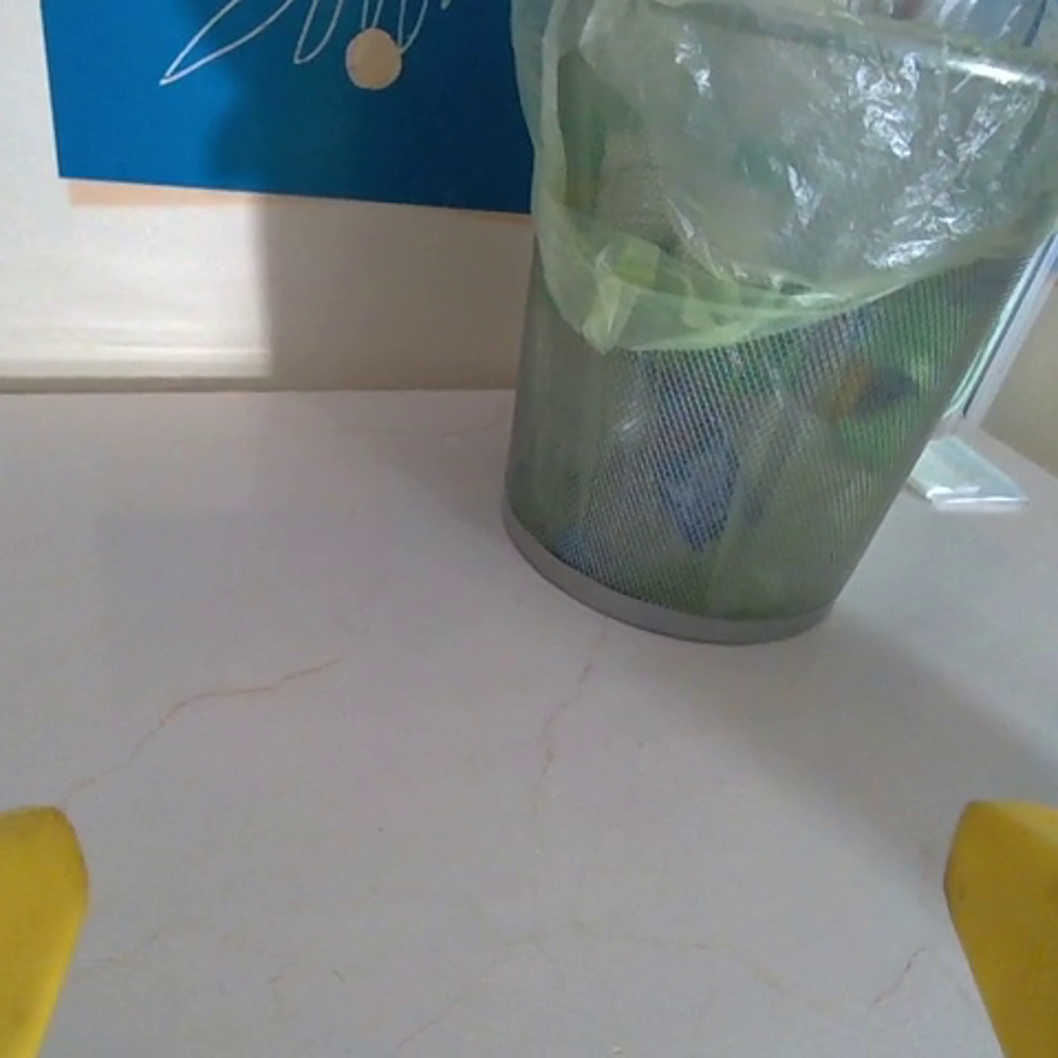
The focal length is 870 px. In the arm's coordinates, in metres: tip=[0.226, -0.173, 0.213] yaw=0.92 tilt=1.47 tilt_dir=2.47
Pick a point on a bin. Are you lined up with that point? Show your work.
Bin: at (763, 488)
Spot straight below the gripper: below the image
Error right in the image: about 0.136 m
Error up in the image: about 0.290 m
Image right, in the arm's axes = (cos(yaw), sin(yaw)) = (cos(0.92), sin(0.92)) = (0.606, 0.796)
Image up, in the arm's axes = (-sin(yaw), cos(yaw)) = (-0.796, 0.606)
Move = error right * image right + error up * image up = 0.136 * (0.606, 0.796) + 0.290 * (-0.796, 0.606) = (-0.148, 0.284) m
New position = tip + move = (0.226, -0.173) + (-0.148, 0.284) = (0.078, 0.111) m
Length of the move = sqrt((-0.148)^2 + 0.284^2) = 0.320 m
Lined up (within 0.02 m)? 0.320 >= 0.02, so no
